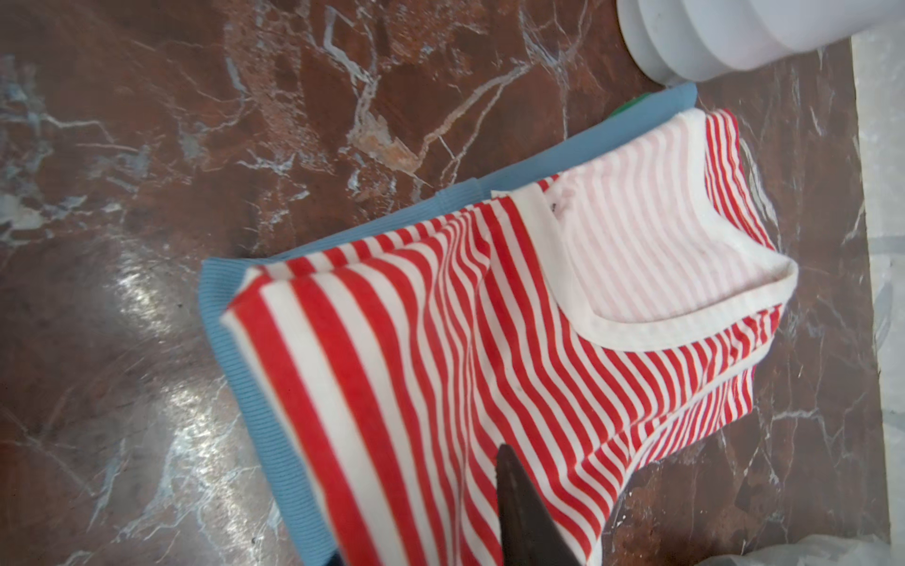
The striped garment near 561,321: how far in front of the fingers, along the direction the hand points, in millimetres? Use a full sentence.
Measured along the approach axis, the fingertips are short of the striped garment near 561,321 by 62 mm.
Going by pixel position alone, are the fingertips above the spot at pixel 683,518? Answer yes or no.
Yes.
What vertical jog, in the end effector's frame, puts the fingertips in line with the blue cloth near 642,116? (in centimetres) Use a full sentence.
The gripper's vertical error to the blue cloth near 642,116, expressed in its own frame, is 8.5 cm up.
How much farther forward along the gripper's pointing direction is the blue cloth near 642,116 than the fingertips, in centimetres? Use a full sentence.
Along the gripper's pointing direction, the blue cloth near 642,116 lies ahead of the fingertips by 13.0 cm.
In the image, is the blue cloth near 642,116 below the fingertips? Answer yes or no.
No.
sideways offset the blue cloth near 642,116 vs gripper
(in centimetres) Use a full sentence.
The off-center distance of the blue cloth near 642,116 from the gripper centerline is 10.5 cm to the right.
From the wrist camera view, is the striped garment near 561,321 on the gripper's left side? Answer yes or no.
No
